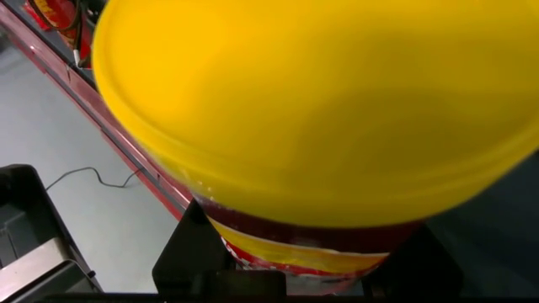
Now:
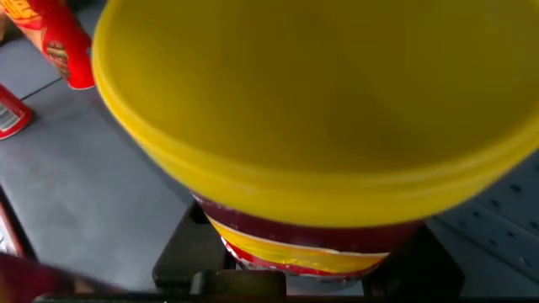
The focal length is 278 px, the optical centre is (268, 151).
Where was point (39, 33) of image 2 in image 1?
out of view
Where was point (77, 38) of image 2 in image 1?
out of view
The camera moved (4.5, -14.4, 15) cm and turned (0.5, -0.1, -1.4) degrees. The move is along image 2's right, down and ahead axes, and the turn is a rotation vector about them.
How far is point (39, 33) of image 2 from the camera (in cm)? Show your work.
In image 1: out of view, so can't triangulate
Estimated depth ≈ 33.1 cm
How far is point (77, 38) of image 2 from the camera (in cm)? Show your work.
In image 1: out of view, so can't triangulate
Estimated depth ≈ 35.6 cm
